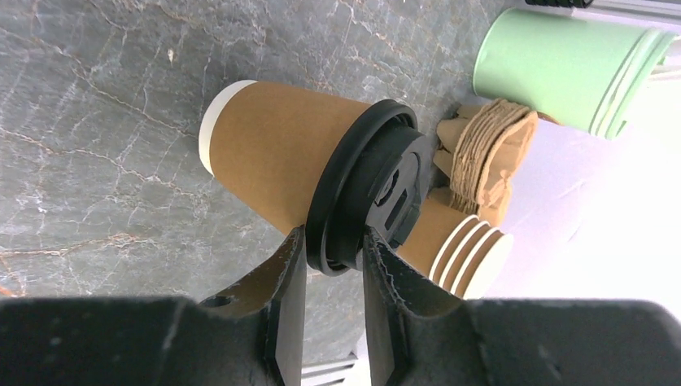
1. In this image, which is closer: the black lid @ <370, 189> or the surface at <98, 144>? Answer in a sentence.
Weighing the black lid @ <370, 189> against the surface at <98, 144> for camera distance, the nearer is the black lid @ <370, 189>.
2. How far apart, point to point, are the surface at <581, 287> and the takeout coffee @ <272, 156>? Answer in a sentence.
Going straight from the surface at <581, 287> to the takeout coffee @ <272, 156> covers 51.0 cm.
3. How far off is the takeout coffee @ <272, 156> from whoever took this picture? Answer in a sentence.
The range from the camera to the takeout coffee @ <272, 156> is 15.1 cm.
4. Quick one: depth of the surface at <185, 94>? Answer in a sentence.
Along the camera's viewing axis, the surface at <185, 94> is 19.0 cm out.
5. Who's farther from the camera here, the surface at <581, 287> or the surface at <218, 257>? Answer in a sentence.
Of the pair the surface at <581, 287> and the surface at <218, 257>, the one farther out is the surface at <581, 287>.
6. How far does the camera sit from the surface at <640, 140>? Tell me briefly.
The surface at <640, 140> sits 50.1 cm from the camera.
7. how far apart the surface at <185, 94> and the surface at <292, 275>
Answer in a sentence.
The distance from the surface at <185, 94> to the surface at <292, 275> is 14.2 cm.
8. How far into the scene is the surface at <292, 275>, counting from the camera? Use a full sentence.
The distance between the camera and the surface at <292, 275> comes out to 9.3 cm.
